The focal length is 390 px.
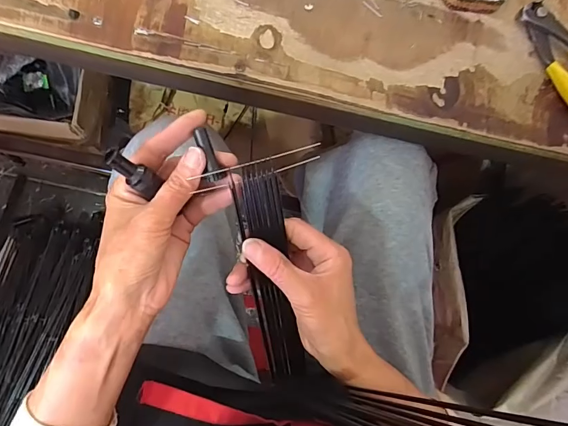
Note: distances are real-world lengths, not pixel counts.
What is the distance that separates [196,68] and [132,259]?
7.30 inches

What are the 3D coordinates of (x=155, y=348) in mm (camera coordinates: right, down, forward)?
(-130, 137, 383)

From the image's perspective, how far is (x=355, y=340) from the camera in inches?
12.08

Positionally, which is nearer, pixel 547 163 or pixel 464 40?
pixel 464 40

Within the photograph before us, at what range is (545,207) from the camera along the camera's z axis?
64.9cm

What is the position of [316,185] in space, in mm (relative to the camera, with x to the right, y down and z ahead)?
(39, -32, 487)

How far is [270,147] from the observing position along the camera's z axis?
1010mm

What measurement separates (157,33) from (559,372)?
2.473 feet

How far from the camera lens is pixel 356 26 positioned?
14.87 inches

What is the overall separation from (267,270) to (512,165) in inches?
32.26

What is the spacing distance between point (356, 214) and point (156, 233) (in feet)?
0.73

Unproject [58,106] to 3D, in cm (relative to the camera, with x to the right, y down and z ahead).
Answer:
(-50.6, -23.8, 87.7)

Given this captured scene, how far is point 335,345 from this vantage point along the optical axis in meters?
0.30

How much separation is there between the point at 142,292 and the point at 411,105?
28.0 cm

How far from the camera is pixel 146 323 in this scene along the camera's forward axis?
0.28 meters

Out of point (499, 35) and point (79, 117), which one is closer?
point (499, 35)

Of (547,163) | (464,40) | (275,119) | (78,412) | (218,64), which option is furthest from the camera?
(275,119)

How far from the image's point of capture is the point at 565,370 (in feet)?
2.11

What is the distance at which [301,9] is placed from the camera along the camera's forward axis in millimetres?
374

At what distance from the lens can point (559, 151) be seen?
0.38 m

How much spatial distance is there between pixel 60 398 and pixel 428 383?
37.4cm

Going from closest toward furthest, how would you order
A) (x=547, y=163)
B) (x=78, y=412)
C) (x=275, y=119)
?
(x=78, y=412)
(x=547, y=163)
(x=275, y=119)

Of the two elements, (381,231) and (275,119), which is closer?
(381,231)
